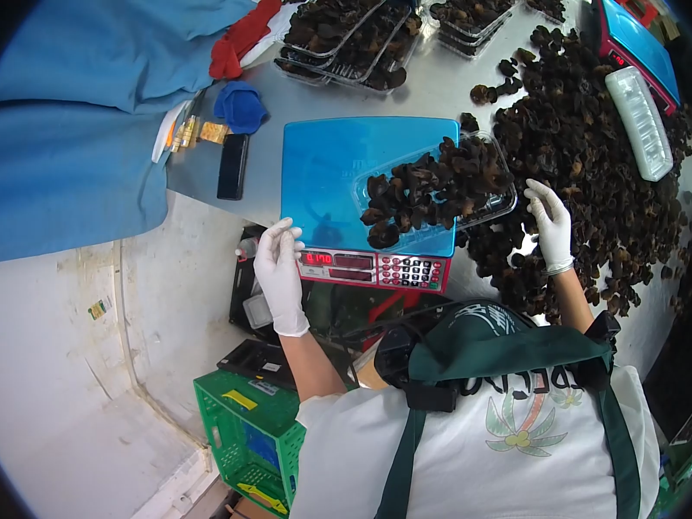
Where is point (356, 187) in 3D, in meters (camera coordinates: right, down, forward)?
(0.015, -0.108, 0.390)

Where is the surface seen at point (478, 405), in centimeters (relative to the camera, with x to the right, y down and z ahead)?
(11.2, 12.3, 17.8)

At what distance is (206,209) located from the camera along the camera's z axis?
0.987 metres

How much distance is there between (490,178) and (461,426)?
1.038ft

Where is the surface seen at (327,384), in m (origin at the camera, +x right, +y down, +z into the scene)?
(-0.027, 0.178, 0.347)

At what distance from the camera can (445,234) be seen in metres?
0.387

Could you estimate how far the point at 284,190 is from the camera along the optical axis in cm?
44.1

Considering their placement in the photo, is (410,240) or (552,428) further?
(410,240)

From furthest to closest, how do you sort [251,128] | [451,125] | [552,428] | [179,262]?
[179,262] > [251,128] > [451,125] > [552,428]

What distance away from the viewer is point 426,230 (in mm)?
387

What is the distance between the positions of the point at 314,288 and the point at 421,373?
130.8 centimetres

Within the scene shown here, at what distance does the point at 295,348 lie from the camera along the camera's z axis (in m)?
0.334

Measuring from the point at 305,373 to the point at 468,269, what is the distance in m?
0.357

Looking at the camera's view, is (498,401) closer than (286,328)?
Yes

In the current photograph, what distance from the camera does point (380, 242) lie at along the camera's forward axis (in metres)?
0.384

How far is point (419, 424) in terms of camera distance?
0.180 meters

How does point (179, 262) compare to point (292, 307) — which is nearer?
point (292, 307)

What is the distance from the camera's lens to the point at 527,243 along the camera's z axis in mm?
436

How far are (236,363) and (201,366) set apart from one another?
0.488 metres

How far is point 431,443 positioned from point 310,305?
54.75 inches

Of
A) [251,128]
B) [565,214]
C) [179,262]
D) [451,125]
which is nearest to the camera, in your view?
[565,214]

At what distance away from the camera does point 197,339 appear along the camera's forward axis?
1181mm

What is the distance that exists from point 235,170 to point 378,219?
15.47 inches
